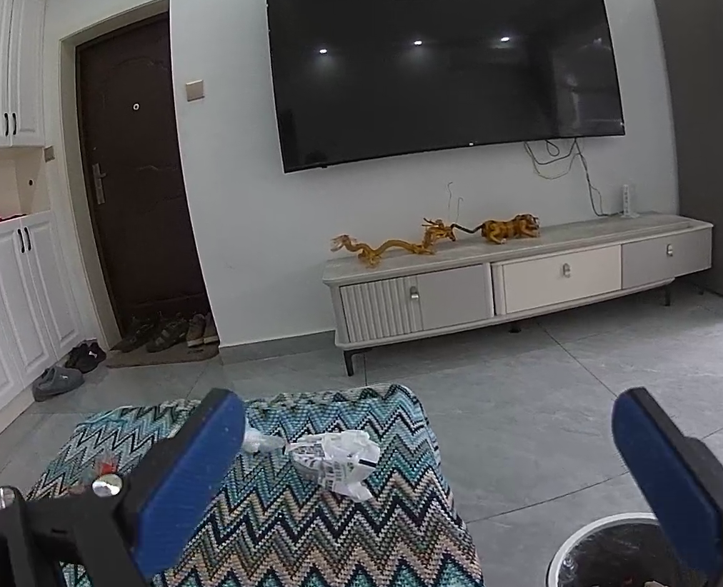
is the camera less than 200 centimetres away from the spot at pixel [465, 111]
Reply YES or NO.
YES
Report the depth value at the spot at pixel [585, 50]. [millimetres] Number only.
1569
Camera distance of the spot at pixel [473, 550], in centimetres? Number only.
35
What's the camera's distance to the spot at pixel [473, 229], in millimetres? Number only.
1830
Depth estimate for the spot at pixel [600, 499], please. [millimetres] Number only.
842
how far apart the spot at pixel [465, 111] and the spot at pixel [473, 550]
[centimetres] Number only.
168
